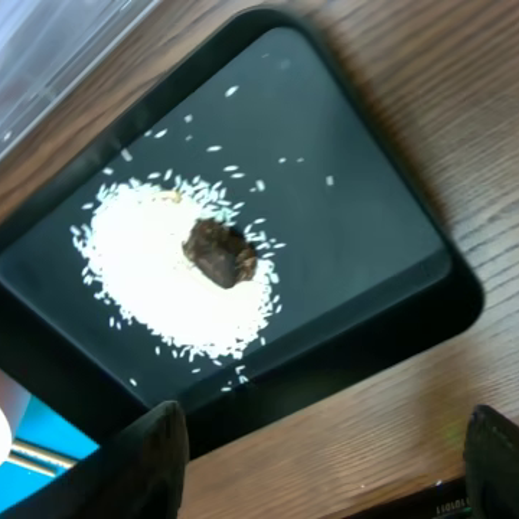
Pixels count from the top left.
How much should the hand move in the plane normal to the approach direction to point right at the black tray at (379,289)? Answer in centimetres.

3.3 centimetres to the right, then 6.5 centimetres down

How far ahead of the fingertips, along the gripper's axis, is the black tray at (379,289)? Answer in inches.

7.1 inches

